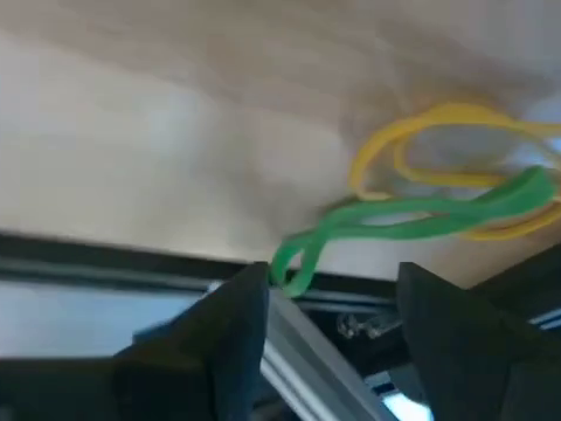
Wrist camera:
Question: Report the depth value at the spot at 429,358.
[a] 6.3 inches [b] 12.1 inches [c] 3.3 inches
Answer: [c] 3.3 inches

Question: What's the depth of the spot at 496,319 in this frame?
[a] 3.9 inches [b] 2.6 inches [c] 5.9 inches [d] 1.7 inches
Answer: [b] 2.6 inches

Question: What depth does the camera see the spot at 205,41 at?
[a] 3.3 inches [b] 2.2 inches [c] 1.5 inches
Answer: [b] 2.2 inches

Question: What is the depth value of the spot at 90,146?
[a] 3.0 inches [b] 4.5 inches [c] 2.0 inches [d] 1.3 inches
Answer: [a] 3.0 inches

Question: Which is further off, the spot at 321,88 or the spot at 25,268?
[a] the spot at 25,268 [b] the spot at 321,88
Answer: [a] the spot at 25,268

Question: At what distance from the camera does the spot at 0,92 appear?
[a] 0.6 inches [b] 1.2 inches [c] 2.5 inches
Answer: [c] 2.5 inches

